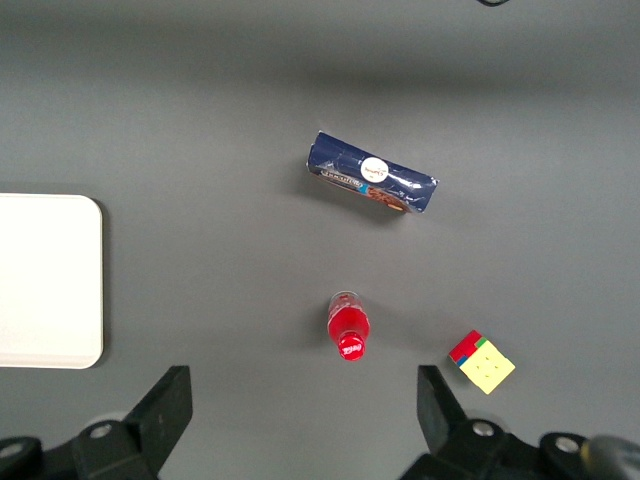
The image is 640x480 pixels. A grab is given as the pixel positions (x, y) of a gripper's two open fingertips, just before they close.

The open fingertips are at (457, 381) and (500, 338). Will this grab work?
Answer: Yes

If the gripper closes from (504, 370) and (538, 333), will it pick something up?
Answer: No

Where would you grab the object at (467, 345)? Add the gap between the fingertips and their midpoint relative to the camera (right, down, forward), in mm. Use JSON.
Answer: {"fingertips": [[457, 380], [499, 338]], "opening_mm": 87, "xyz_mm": [225, 175, 563]}

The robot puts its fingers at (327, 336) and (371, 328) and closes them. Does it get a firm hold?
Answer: Yes

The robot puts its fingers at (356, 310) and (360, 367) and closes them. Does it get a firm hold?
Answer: Yes

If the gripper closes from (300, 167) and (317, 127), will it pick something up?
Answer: No

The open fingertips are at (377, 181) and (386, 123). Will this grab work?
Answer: No

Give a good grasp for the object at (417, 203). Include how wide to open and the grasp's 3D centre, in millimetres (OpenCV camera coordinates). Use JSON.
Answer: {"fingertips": [[361, 193], [379, 152]], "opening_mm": 54, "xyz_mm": [57, -84, 479]}

